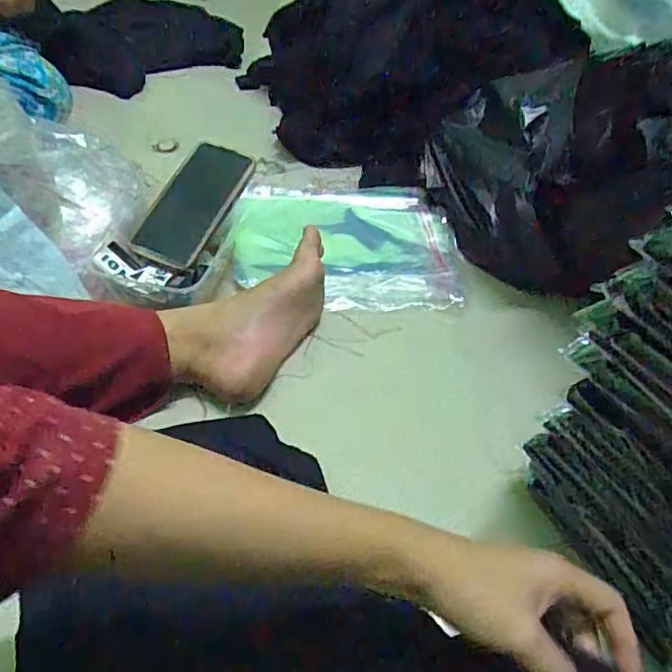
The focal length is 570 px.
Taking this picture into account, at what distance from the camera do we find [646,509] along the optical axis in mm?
380

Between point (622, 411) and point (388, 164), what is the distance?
562 mm

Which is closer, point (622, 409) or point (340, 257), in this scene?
point (622, 409)

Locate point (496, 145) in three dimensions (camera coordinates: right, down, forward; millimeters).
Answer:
(193, -230, 680)

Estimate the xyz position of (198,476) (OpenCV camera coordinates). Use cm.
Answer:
(-6.7, 6.8, 27.8)

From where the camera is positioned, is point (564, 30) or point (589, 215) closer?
point (589, 215)

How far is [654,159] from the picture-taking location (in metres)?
0.530

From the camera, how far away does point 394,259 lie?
0.700m

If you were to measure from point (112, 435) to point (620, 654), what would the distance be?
11.59 inches

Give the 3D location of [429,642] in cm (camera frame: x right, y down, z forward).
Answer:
(6.2, 20.5, 39.4)

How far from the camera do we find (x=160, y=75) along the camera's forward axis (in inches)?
40.70

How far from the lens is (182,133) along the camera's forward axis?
3.590 ft

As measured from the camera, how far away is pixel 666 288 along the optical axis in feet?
0.999

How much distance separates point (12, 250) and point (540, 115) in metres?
0.580

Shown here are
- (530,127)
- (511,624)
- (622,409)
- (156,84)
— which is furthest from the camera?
(156,84)

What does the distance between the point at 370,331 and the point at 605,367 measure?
0.986ft

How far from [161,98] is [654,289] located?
3.234ft

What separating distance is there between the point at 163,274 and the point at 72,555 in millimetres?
385

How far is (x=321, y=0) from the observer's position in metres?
0.923

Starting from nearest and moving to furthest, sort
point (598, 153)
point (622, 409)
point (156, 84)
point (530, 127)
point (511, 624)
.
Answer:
point (511, 624), point (622, 409), point (598, 153), point (530, 127), point (156, 84)

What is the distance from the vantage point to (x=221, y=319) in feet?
1.744

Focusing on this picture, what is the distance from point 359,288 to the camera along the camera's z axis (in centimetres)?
66.8
